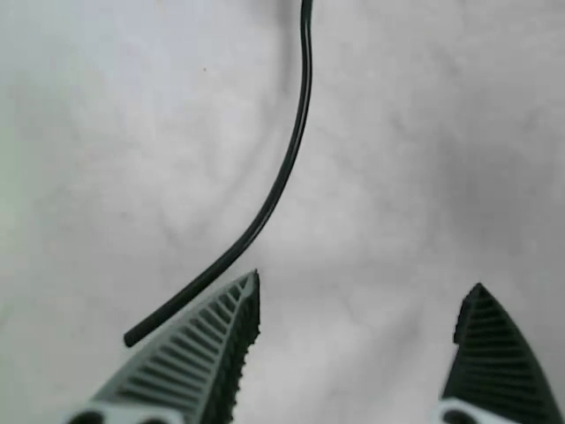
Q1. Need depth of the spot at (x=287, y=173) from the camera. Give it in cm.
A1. 15 centimeters.

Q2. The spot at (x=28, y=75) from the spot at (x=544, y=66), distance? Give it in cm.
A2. Roughly 19 centimeters.

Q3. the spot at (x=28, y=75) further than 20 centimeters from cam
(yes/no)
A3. No

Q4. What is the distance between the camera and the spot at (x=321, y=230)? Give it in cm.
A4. 15 centimeters or so.

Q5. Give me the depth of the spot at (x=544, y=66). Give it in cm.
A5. The depth is 14 centimeters.

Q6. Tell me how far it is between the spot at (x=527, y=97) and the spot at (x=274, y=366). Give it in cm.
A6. Looks like 13 centimeters.

